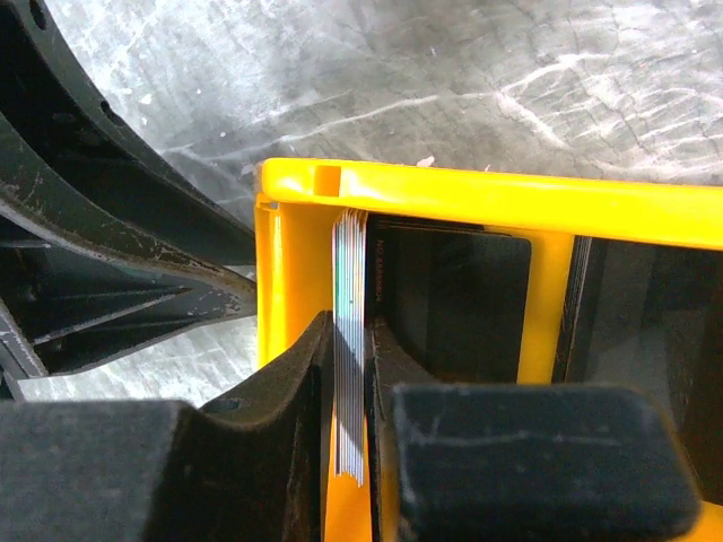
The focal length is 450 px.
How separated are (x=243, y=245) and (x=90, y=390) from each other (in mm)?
171

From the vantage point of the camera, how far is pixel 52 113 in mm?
131

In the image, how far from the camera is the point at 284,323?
0.156m

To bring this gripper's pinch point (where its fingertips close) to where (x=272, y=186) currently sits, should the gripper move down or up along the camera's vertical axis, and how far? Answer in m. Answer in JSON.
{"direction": "up", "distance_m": 0.040}

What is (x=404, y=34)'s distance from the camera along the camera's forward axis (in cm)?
16.2

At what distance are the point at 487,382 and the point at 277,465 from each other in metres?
0.122

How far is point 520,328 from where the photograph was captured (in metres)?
0.157

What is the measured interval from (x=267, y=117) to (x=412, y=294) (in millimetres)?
100

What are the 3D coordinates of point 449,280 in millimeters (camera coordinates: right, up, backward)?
(28, -5, -159)

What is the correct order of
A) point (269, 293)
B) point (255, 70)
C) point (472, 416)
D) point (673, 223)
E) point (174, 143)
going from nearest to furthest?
point (472, 416), point (673, 223), point (269, 293), point (255, 70), point (174, 143)

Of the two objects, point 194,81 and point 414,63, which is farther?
point 194,81

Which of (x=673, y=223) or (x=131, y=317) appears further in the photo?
(x=131, y=317)

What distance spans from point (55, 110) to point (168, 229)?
0.056 metres

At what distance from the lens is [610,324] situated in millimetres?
145

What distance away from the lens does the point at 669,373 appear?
0.456ft

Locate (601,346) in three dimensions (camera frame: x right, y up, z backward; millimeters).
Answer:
(77, -26, -147)

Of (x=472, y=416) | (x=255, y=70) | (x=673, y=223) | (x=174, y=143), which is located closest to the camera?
(x=472, y=416)

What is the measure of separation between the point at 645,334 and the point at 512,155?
0.074 metres

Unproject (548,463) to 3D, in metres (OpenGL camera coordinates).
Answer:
(0.012, -0.014, -0.031)

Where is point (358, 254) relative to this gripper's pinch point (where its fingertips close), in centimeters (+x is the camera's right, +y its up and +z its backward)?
(0.0, 2.1, 1.3)

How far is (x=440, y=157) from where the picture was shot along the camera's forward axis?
166 millimetres

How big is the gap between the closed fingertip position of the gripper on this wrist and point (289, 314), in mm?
26

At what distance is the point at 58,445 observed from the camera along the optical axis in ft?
0.104

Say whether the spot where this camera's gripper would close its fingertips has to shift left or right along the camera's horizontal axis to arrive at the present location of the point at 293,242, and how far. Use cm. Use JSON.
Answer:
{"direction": "left", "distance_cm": 2.3}

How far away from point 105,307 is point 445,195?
116 mm

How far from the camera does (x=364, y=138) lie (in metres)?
0.176

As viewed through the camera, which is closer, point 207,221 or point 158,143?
point 207,221
